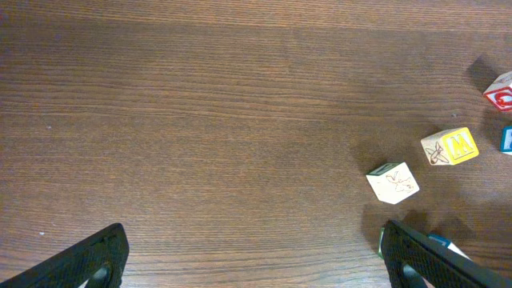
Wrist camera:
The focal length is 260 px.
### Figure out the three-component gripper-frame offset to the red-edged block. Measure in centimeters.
25.9 right, 0.2 up and 20.1 forward

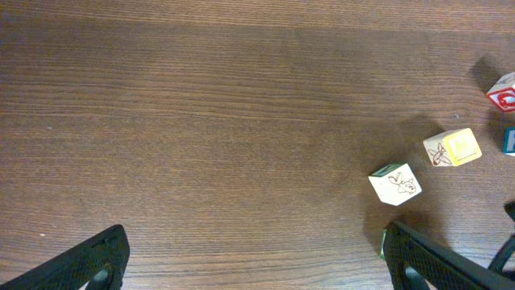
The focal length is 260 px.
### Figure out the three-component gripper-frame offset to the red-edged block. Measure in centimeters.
25.9 right, 0.2 up and 20.1 forward

